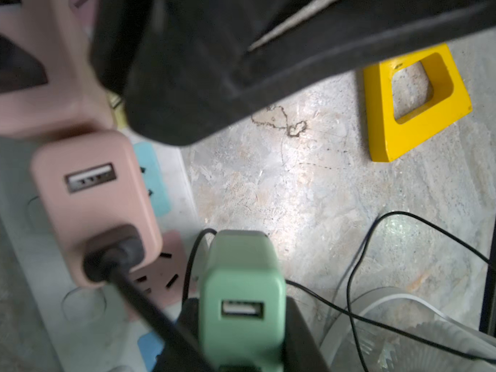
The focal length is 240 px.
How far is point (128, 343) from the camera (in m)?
0.143
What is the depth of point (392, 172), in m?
0.201
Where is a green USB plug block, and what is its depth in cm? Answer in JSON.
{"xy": [242, 282], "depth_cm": 6.4}
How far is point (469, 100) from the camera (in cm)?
20.2
